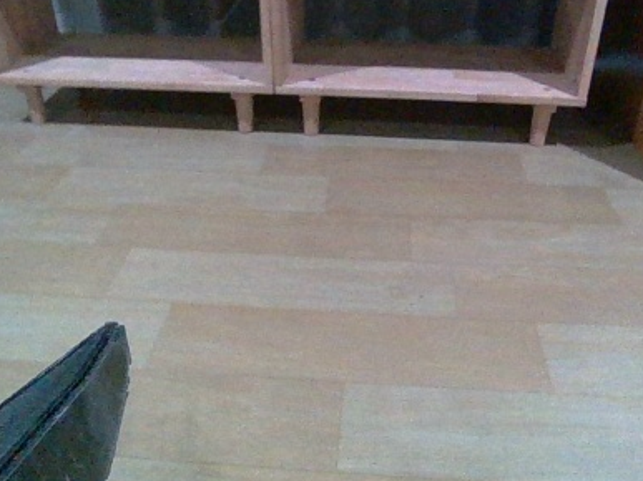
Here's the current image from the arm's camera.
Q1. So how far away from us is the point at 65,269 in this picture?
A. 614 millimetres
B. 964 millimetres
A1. B

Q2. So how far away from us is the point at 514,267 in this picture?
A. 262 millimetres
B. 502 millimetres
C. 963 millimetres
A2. C

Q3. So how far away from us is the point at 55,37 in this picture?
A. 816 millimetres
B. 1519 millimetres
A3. B

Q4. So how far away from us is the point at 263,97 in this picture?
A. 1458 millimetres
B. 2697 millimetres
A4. A

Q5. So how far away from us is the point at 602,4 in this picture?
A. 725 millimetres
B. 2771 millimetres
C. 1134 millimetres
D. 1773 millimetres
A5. C

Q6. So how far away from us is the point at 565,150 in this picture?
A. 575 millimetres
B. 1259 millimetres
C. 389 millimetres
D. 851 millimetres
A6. B

